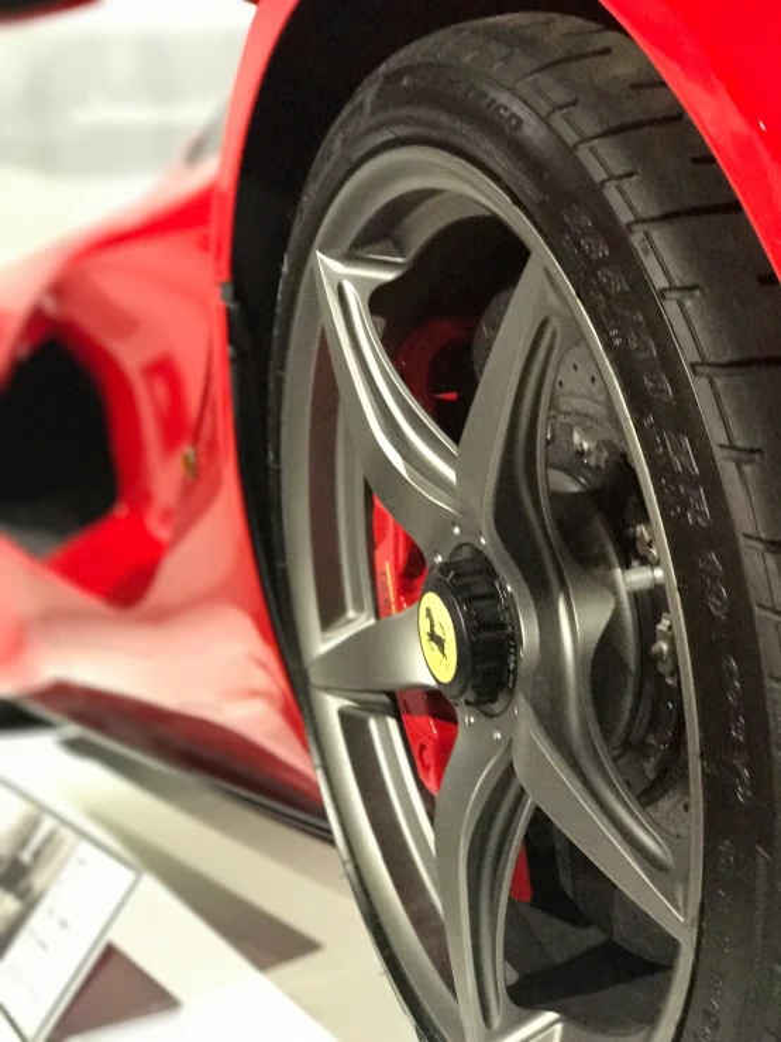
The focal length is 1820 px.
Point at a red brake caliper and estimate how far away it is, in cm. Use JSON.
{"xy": [410, 577], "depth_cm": 105.1}
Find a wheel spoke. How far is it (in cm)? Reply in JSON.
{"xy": [384, 405], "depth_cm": 96.9}
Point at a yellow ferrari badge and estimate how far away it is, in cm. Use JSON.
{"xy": [437, 638], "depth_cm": 91.2}
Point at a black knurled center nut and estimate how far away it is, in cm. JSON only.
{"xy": [477, 628], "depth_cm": 87.2}
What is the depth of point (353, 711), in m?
1.083
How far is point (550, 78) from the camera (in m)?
0.798
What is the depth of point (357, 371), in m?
0.970
